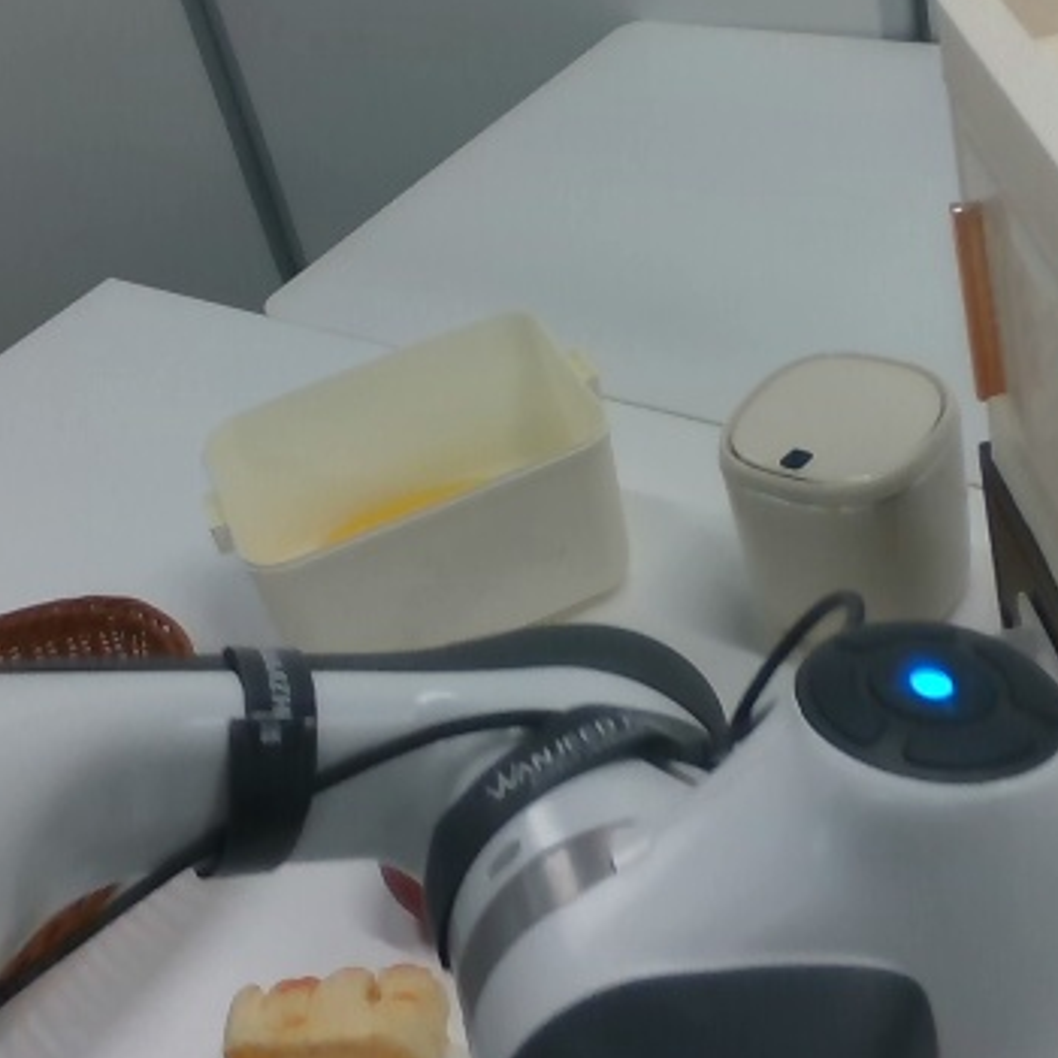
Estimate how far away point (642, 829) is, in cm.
47.1
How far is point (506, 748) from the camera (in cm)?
51.9
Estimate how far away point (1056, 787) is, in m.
0.442
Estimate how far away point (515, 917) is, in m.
0.470
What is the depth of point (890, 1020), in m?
0.445
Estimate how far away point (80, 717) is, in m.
0.477
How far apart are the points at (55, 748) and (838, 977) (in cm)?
20.3
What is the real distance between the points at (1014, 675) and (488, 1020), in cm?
15.9
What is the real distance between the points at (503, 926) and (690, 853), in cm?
5.5
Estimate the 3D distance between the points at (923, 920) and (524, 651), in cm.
15.4
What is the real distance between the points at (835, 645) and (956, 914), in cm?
7.4
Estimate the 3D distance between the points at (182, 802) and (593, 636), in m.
0.131
